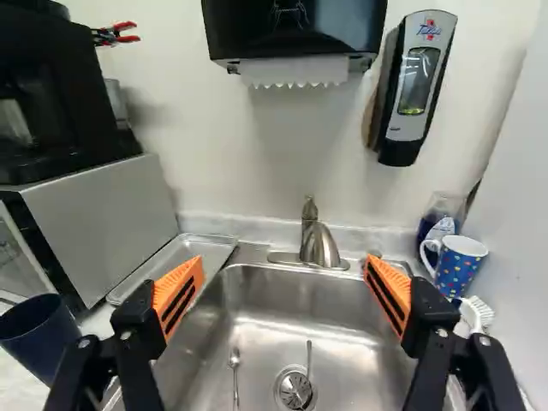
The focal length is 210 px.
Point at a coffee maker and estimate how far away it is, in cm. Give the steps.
Position in the image: (60, 130)
Opposite edges: (71, 21), (71, 172)
Size in the image = 172 - 21 = 151 px
Real size ≈ 30.8 cm
Distance from the camera = focal length · real size / size in the image = 210 · 30.8 / 151 = 42.8 cm
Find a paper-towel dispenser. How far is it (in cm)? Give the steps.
Position in the image: (244, 29)
Opposite edges: (206, 36), (381, 36)
Size in the image = 381 - 206 = 175 px
Real size ≈ 28.8 cm
Distance from the camera = focal length · real size / size in the image = 210 · 28.8 / 175 = 34.6 cm
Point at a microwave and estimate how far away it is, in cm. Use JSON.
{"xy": [79, 230], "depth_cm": 42.0}
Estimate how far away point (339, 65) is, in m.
0.353
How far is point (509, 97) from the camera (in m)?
0.451
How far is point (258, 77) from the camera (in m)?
0.384
